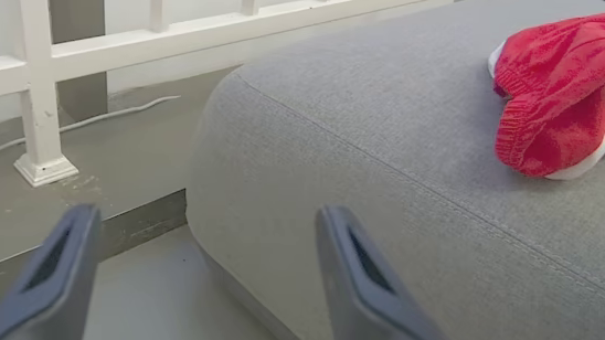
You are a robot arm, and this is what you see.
<question>Tell me how far it is between the grey seat at pixel (532, 253) and the white railing at pixel (35, 34). (Unit: m)</question>
<answer>The distance separating the grey seat at pixel (532, 253) and the white railing at pixel (35, 34) is roughly 0.586 metres.</answer>
<question>What's the depth of the grey seat at pixel (532, 253) in this frame in m?</question>
<answer>The grey seat at pixel (532, 253) has a depth from the camera of 0.407 metres.</answer>
<question>how far away is the spot at (10, 103) from the camera in this shot
(Unit: m)</question>
<answer>Along the camera's viewing axis, the spot at (10, 103) is 0.848 metres out.</answer>
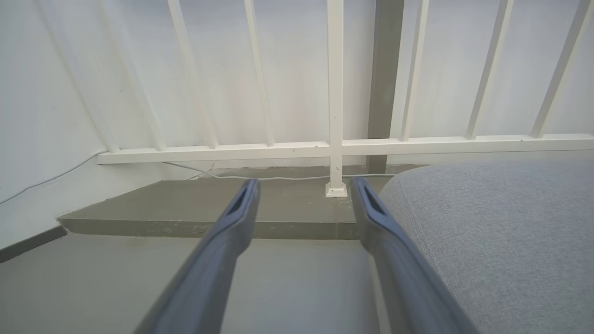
<question>Tell me how far it is between the seat at pixel (501, 232) and the white railing at pixel (335, 139). (Unit: m)</question>
<answer>The distance separating the seat at pixel (501, 232) and the white railing at pixel (335, 139) is roughly 0.466 metres.</answer>
<question>What's the depth of the seat at pixel (501, 232) in this frame in m?</question>
<answer>The seat at pixel (501, 232) has a depth from the camera of 0.249 metres.</answer>
<question>how far away is the spot at (207, 150) from the camera in this shot
(Unit: m)</question>
<answer>Along the camera's viewing axis, the spot at (207, 150) is 0.734 metres out.</answer>
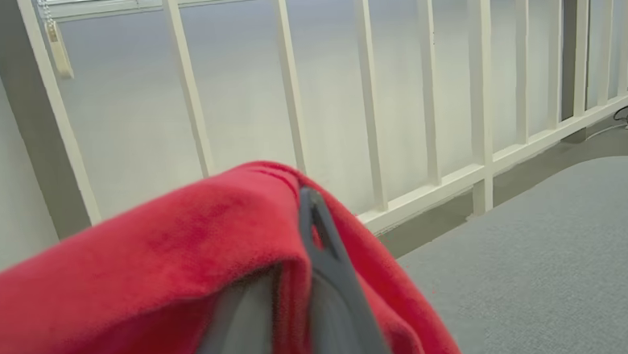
<question>Tell me how far it is between the spot at (513, 38) and the seat at pixel (609, 284). (Unit: m)</question>
<answer>The distance separating the spot at (513, 38) and the seat at pixel (609, 284) is roughly 0.994 metres.</answer>
<question>What's the depth of the seat at pixel (609, 284) in this frame in m?</question>
<answer>The seat at pixel (609, 284) has a depth from the camera of 0.376 metres.</answer>
<question>how far away is the spot at (625, 45) from the camera in this shot
(Unit: m)</question>
<answer>Along the camera's viewing axis, the spot at (625, 45) is 1.579 metres out.</answer>
